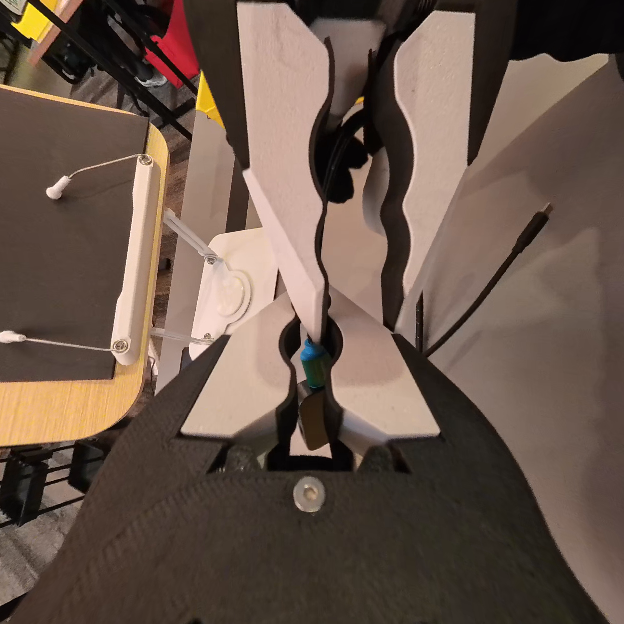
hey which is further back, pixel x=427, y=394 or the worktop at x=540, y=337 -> the worktop at x=540, y=337
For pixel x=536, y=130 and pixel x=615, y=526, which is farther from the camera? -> pixel x=536, y=130
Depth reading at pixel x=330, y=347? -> 10.8 centimeters
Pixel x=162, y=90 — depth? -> 228.0 centimeters
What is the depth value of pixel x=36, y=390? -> 22.0 centimeters
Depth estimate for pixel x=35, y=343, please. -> 22.5 centimeters
